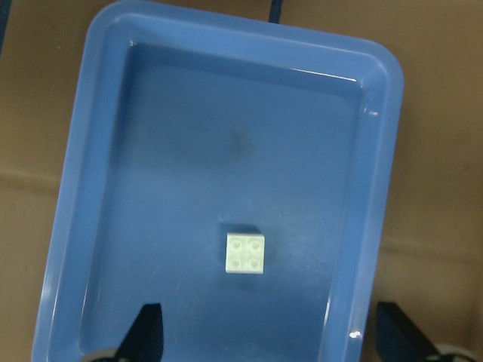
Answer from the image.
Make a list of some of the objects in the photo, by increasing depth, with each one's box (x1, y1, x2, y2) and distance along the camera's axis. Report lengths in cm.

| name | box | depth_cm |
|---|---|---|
| white toy brick | [226, 233, 265, 274] | 29.4 |
| blue plastic tray | [32, 2, 403, 362] | 31.5 |

